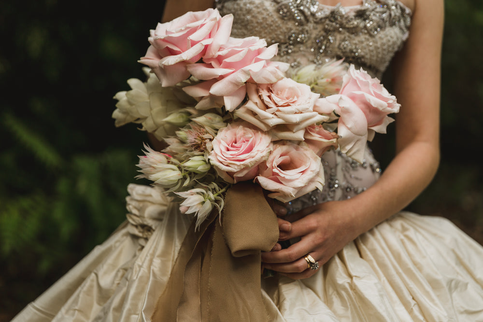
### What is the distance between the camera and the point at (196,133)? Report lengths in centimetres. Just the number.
65.6

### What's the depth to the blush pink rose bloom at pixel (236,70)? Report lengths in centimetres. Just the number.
62.7

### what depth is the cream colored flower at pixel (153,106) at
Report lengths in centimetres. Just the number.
72.3

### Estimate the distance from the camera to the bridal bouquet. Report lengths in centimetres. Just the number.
63.2

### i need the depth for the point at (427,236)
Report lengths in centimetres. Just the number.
84.6

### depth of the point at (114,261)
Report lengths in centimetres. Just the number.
82.3

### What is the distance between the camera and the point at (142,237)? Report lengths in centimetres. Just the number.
82.6

